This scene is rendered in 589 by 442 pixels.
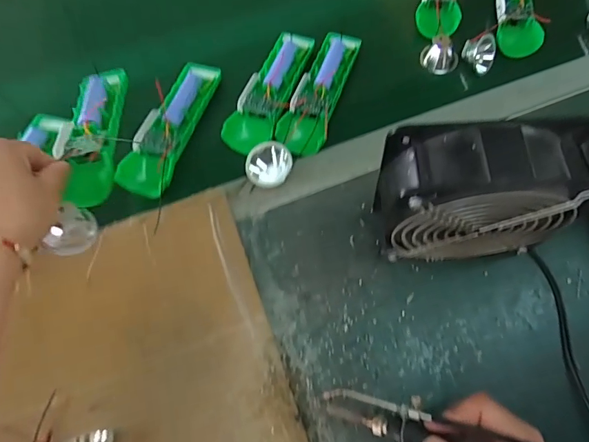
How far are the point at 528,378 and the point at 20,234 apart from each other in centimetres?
39.5

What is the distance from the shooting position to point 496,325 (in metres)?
0.351

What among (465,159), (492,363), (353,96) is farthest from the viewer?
(353,96)

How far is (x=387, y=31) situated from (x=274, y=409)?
47.3 cm

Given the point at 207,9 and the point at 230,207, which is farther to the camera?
the point at 207,9

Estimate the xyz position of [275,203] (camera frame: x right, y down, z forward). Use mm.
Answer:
(-16, -17, 415)

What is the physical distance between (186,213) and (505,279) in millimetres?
306

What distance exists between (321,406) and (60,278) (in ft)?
0.841

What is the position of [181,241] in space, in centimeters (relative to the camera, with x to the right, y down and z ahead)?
(-10.2, 1.9, 40.1)

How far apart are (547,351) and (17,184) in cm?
42.4

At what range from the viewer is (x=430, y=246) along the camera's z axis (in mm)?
338

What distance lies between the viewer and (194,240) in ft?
1.314

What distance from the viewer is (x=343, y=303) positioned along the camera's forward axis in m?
0.374

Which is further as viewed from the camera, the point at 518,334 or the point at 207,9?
the point at 207,9

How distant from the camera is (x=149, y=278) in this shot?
1.292ft

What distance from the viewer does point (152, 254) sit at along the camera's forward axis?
0.400 meters

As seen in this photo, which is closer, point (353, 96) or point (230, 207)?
point (230, 207)

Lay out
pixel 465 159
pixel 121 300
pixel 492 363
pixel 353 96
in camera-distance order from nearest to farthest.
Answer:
1. pixel 465 159
2. pixel 492 363
3. pixel 121 300
4. pixel 353 96

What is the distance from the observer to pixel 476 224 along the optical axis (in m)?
0.299

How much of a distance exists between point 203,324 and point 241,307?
35 millimetres

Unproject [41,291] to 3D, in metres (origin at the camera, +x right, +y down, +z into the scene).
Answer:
(-0.218, 0.061, 0.394)

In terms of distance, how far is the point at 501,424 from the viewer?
262mm

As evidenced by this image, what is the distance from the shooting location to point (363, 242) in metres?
0.391
